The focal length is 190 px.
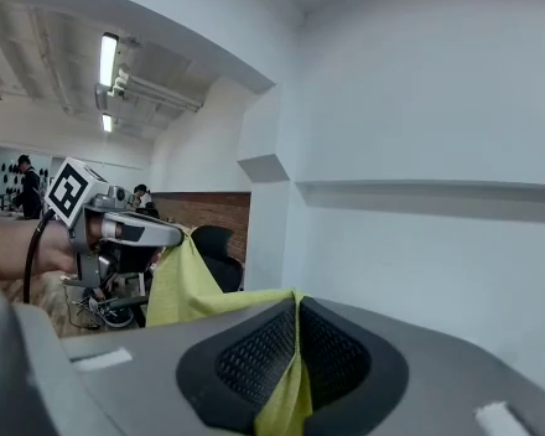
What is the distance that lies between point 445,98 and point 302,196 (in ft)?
3.292

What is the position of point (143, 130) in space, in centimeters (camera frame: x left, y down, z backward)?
(393.3, -250.7, -482.3)

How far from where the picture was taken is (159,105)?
3.360 meters

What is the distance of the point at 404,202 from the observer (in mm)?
830

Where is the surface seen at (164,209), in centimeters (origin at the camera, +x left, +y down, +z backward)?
(263.4, -17.4, -433.5)

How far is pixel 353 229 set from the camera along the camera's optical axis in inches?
41.12

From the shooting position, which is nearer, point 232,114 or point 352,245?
point 352,245

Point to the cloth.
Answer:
(280, 416)

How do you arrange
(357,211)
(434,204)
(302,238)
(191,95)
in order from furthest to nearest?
(191,95), (302,238), (357,211), (434,204)

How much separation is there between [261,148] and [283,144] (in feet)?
0.480

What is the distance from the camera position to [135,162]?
5.447m

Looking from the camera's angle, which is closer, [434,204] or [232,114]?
[434,204]

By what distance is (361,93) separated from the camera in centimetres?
85.0

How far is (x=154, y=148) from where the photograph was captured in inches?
221.54

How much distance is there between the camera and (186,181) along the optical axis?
280.6 cm

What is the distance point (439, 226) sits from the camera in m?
0.700

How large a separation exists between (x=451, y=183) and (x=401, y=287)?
59.4cm

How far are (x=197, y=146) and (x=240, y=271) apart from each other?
2.294 meters
